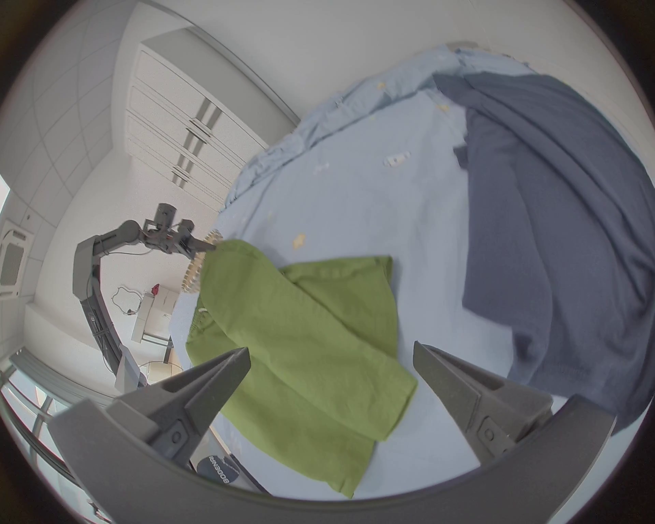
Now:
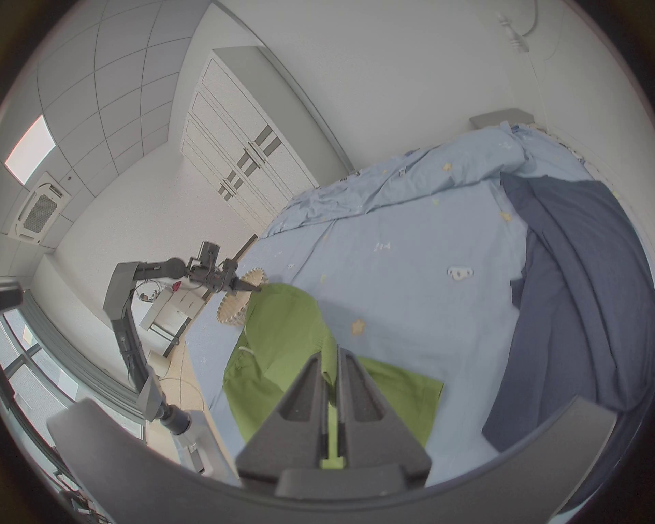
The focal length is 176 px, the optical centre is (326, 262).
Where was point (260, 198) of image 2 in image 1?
[214, 175]
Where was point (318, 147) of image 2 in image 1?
[262, 109]
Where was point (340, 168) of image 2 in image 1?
[288, 125]
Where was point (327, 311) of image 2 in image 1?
[272, 240]
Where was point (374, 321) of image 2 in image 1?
[314, 229]
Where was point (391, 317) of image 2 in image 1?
[329, 219]
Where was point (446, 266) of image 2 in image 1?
[382, 159]
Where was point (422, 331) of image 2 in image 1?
[362, 219]
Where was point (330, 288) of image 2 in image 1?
[275, 220]
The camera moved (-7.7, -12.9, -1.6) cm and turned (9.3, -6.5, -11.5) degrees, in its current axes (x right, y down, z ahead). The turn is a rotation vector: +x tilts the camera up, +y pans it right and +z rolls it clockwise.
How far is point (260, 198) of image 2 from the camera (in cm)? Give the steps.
In image 1: (214, 175)
Lens distortion: too large to triangulate
Depth ≈ 184.9 cm
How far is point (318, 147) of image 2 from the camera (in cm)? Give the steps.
In image 1: (262, 109)
Lens distortion: too large to triangulate
Depth ≈ 141.4 cm
